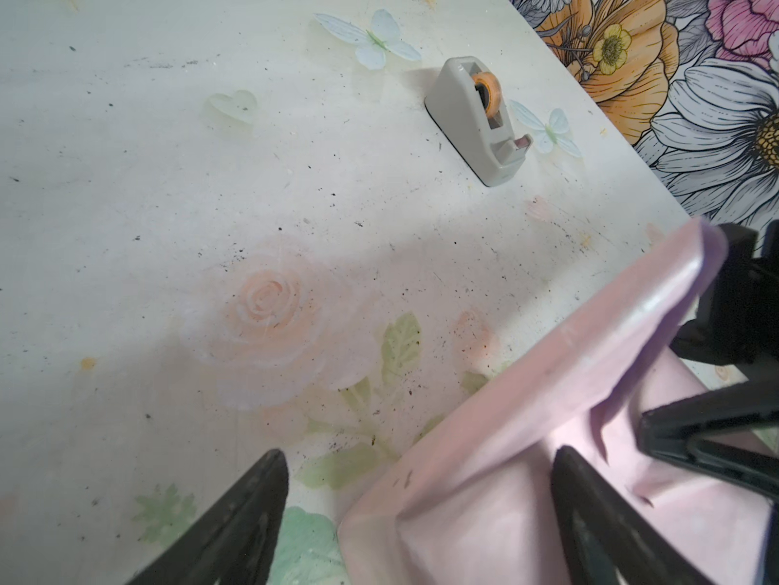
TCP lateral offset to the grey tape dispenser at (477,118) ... right by 5.8 centimetres
